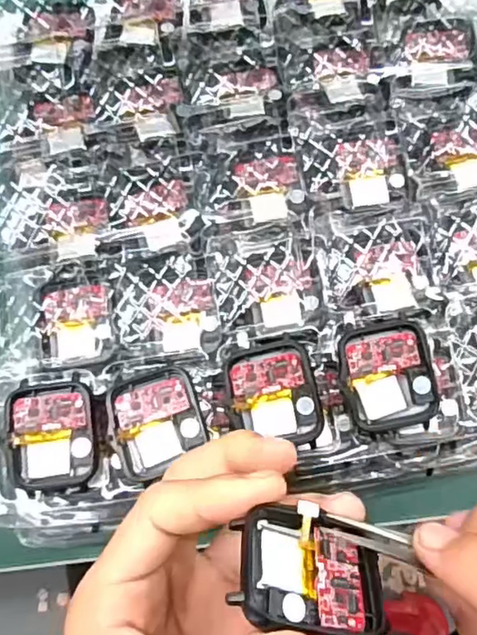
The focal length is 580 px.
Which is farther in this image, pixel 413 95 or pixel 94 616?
pixel 413 95

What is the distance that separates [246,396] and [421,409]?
7.4 centimetres

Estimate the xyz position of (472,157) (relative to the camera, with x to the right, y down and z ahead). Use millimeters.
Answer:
(113, -77, 273)

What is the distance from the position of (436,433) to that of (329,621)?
0.360 feet

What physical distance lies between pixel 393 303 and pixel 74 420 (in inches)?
5.99

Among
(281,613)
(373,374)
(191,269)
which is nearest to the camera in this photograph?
(281,613)

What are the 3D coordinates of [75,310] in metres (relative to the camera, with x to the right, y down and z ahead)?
(-0.075, -0.003, 0.275)

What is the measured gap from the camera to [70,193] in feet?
0.932

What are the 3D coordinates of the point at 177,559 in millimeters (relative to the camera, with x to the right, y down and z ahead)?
(-22, 87, 211)

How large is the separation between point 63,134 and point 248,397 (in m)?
0.159

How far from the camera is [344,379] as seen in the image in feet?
0.789

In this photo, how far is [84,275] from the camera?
0.277 metres

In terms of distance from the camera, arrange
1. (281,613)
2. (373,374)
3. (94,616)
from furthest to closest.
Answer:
1. (373,374)
2. (94,616)
3. (281,613)

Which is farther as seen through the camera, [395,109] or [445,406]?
[395,109]

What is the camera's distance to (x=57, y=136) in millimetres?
291

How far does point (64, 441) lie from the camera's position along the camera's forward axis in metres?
0.255

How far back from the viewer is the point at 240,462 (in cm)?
20.2

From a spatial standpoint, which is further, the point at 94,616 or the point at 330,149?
the point at 330,149

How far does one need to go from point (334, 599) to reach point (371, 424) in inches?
3.44

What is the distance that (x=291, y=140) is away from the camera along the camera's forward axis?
0.277m

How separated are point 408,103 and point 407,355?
0.124m

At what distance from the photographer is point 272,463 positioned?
0.199 meters

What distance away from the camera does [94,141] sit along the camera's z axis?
0.289m
